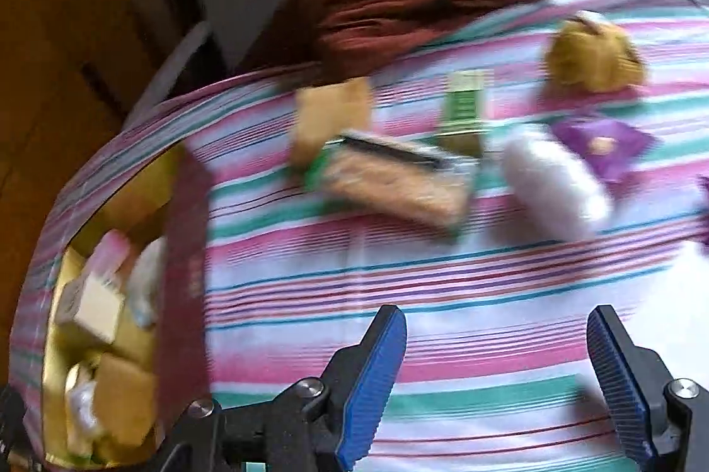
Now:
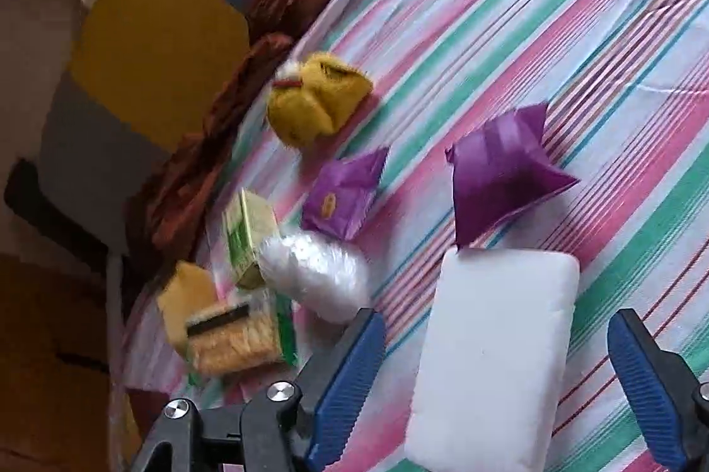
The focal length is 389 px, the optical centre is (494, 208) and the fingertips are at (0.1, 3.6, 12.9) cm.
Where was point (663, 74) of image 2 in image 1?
out of view
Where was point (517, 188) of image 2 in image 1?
out of view
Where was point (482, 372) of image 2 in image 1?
[692, 333]
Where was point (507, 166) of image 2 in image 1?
out of view
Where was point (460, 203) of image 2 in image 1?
out of view
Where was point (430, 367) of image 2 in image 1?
[653, 309]
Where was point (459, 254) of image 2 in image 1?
[700, 248]
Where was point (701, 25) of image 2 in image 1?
out of view
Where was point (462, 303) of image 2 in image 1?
[694, 280]
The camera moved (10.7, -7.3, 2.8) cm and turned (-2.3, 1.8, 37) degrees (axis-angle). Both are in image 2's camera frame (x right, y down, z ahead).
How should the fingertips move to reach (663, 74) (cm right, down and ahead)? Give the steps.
Same point in image 1: out of view, so can't triangulate
Depth by eye ≈ 16.8 cm
Right of the camera ≈ 8.2 cm
Down from the camera ≈ -6.5 cm
Offset = (right, down, depth) - fingertips = (8.2, -6.5, 16.8) - (0.1, 3.6, 12.9) = (8.1, -10.1, 3.9) cm
Between the fingers? no
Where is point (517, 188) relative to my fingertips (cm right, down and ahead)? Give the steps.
Same point in image 1: out of view, so can't triangulate
Depth by eye ≈ 14.8 cm
Right of the camera = (x - centre x) * depth / focal length = (517 - 494) * 14.8 / 389 = 0.9 cm
Down from the camera = (y - centre y) * depth / focal length = (188 - 208) * 14.8 / 389 = -0.8 cm
Offset = (right, down, depth) - fingertips = (0.9, -0.8, 14.8) - (0.1, 3.6, 12.9) = (0.8, -4.4, 1.9) cm
Between the fingers? no
